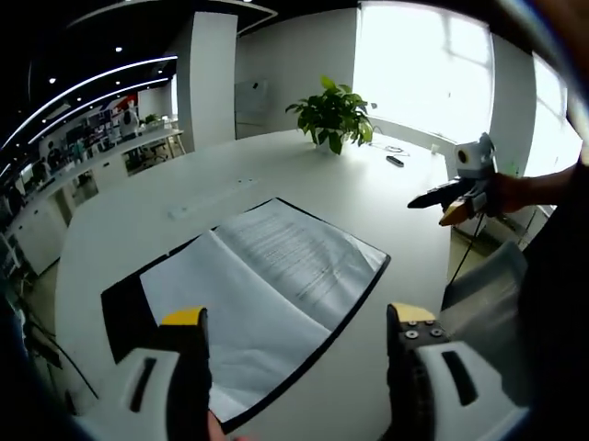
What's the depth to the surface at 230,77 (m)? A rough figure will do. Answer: 2.19 m
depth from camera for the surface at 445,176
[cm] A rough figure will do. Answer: 82 cm
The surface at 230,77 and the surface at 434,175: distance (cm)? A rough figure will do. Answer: 290 cm
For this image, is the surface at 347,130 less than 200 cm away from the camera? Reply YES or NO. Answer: YES
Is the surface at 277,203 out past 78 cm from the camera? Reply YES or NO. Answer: NO
